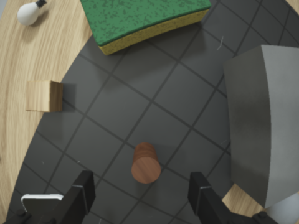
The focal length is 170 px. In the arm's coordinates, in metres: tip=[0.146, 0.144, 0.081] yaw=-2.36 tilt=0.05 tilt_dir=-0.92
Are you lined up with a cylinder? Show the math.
Cylinder: at (145, 163)
Going straight down, the gripper lands at: (141, 181)
Error right in the picture ≈ 0.003 m
Error up in the picture ≈ 0.016 m
Picture right, in the arm's axes = (cos(yaw), sin(yaw)) = (cos(-2.36), sin(-2.36)) = (-0.710, -0.704)
Picture up, in the arm's axes = (-sin(yaw), cos(yaw)) = (0.704, -0.710)
Move = error right * picture right + error up * picture up = 0.003 * (-0.710, -0.704) + 0.016 * (0.704, -0.710) = (0.009, -0.013) m
Goal = tip + move = (0.146, 0.144) + (0.009, -0.013) = (0.155, 0.131) m
Length of the move = sqrt(0.009^2 + (-0.013)^2) = 0.016 m
Lined up (within 0.02 m)? 0.016 < 0.02, so yes
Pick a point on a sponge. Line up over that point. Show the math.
Sponge: at (138, 19)
Going straight down, the gripper lands at: (141, 181)
Error right in the picture ≈ -0.005 m
Error up in the picture ≈ 0.133 m
Picture right, in the arm's axes = (cos(yaw), sin(yaw)) = (cos(-2.36), sin(-2.36)) = (-0.710, -0.704)
Picture up, in the arm's axes = (-sin(yaw), cos(yaw)) = (0.704, -0.710)
Move = error right * picture right + error up * picture up = -0.005 * (-0.710, -0.704) + 0.133 * (0.704, -0.710) = (0.097, -0.091) m
Goal = tip + move = (0.146, 0.144) + (0.097, -0.091) = (0.243, 0.053) m
Length of the move = sqrt(0.097^2 + (-0.091)^2) = 0.133 m
Already lined up (within 0.02 m)? 0.133 >= 0.02, so no
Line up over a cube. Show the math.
Cube: at (43, 96)
Going straight down, the gripper lands at: (141, 181)
Error right in the picture ≈ -0.091 m
Error up in the picture ≈ 0.068 m
Picture right, in the arm's axes = (cos(yaw), sin(yaw)) = (cos(-2.36), sin(-2.36)) = (-0.710, -0.704)
Picture up, in the arm's axes = (-sin(yaw), cos(yaw)) = (0.704, -0.710)
Move = error right * picture right + error up * picture up = -0.091 * (-0.710, -0.704) + 0.068 * (0.704, -0.710) = (0.112, 0.016) m
Goal = tip + move = (0.146, 0.144) + (0.112, 0.016) = (0.258, 0.160) m
Length of the move = sqrt(0.112^2 + 0.016^2) = 0.113 m
Already lined up (within 0.02 m)? 0.113 >= 0.02, so no
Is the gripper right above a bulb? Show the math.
Bulb: at (30, 12)
Going straight down, the gripper lands at: (141, 181)
Error right in the picture ≈ -0.130 m
Error up in the picture ≈ 0.164 m
Picture right, in the arm's axes = (cos(yaw), sin(yaw)) = (cos(-2.36), sin(-2.36)) = (-0.710, -0.704)
Picture up, in the arm's axes = (-sin(yaw), cos(yaw)) = (0.704, -0.710)
Move = error right * picture right + error up * picture up = -0.130 * (-0.710, -0.704) + 0.164 * (0.704, -0.710) = (0.208, -0.025) m
Goal = tip + move = (0.146, 0.144) + (0.208, -0.025) = (0.354, 0.119) m
Length of the move = sqrt(0.208^2 + (-0.025)^2) = 0.209 m
Lined up (within 0.02 m)? 0.209 >= 0.02, so no
